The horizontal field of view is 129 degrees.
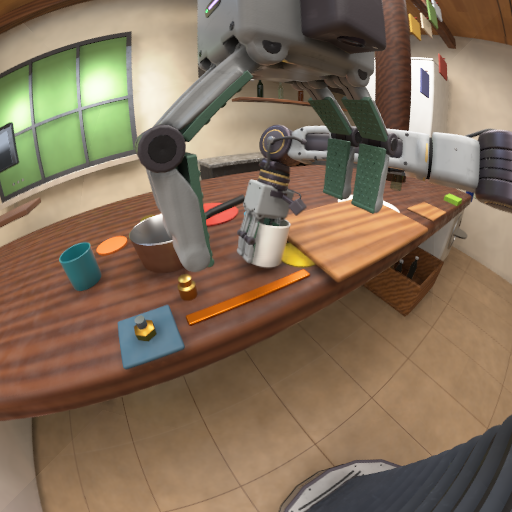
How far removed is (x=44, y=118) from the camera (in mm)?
1129

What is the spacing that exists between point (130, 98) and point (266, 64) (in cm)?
230.0

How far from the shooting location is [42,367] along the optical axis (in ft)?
0.821

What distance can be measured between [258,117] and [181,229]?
9.145ft

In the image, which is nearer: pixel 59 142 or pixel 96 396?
pixel 96 396

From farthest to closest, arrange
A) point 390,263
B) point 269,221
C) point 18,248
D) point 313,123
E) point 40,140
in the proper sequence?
1. point 313,123
2. point 40,140
3. point 18,248
4. point 390,263
5. point 269,221

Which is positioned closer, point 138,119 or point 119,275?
point 119,275

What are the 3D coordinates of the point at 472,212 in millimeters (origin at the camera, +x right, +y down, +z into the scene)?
(2816, -566, 1955)

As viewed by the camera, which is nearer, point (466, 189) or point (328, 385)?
point (466, 189)

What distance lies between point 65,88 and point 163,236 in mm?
2108

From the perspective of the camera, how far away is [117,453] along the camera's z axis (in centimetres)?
70.1

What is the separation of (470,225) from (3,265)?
4.216m

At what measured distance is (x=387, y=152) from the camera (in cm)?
12.0

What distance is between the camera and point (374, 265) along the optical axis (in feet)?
1.780

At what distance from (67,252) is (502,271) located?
3891 millimetres

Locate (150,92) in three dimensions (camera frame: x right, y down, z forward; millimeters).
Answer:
(-1027, -1592, 1639)

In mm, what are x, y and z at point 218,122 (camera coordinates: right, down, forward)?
(-408, -1454, 2155)

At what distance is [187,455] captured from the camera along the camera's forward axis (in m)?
0.771

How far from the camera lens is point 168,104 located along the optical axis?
179.7cm

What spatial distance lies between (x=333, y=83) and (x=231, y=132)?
101.09 inches

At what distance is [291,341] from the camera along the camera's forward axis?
1.392m

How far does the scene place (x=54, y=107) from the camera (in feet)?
3.737

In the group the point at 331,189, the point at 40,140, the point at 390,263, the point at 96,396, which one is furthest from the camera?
the point at 40,140
